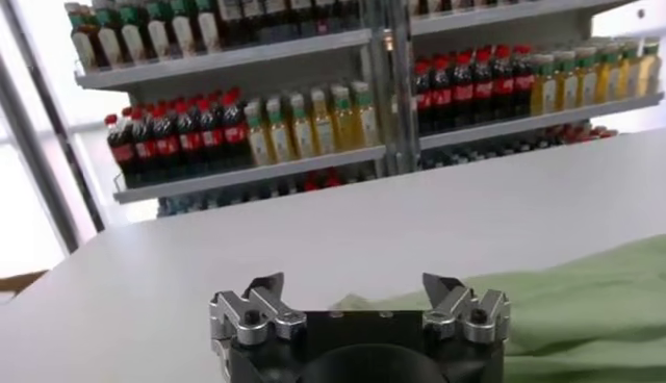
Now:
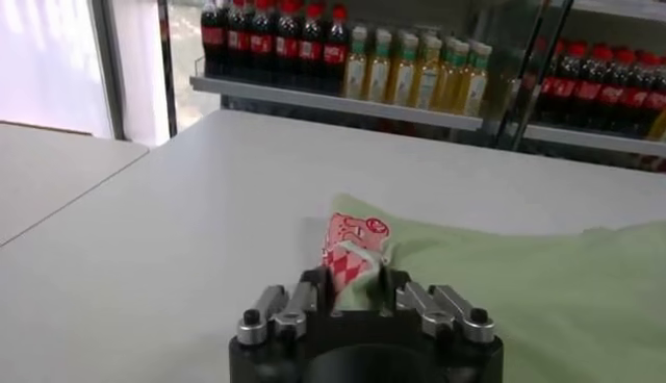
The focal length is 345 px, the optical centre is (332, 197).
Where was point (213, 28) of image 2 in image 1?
[121, 146]
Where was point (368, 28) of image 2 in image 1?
[258, 102]
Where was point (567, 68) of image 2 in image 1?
[438, 80]
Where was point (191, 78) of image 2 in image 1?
[115, 195]
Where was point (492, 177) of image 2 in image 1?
[336, 214]
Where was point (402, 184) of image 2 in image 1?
[246, 250]
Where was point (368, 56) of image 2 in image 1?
[267, 125]
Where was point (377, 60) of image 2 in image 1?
[274, 126]
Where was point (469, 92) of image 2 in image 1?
[364, 126]
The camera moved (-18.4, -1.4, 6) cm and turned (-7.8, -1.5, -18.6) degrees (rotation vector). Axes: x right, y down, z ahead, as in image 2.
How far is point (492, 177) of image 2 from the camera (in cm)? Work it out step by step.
Match in image 1: (336, 214)
Lens distortion: small
Corrected for the turn = (336, 214) rotated by (7.8, 1.5, 18.6) degrees = (347, 170)
Shift in x = 347 − 492 = -145 px
Pixels from centre = 347 − 332 = 15 px
Depth = (focal length × move right − pixels from centre × move ahead) / shift = (345 × (-18.4) − 15 × 6) / (-145) = (-6348 − 90) / (-145) = -6438 / (-145) = 44.4 cm
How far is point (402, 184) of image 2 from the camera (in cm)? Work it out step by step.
Match in image 1: (246, 250)
Lens distortion: small
Corrected for the turn = (246, 250) rotated by (7.8, 1.5, 18.6) degrees = (251, 175)
Shift in x = 251 − 402 = -151 px
Pixels from centre = 251 − 332 = -81 px
Depth = (focal length × move right − pixels from centre × move ahead) / shift = (345 × (-18.4) − (-81) × 6) / (-151) = (-6348 − (-486)) / (-151) = -5862 / (-151) = 38.8 cm
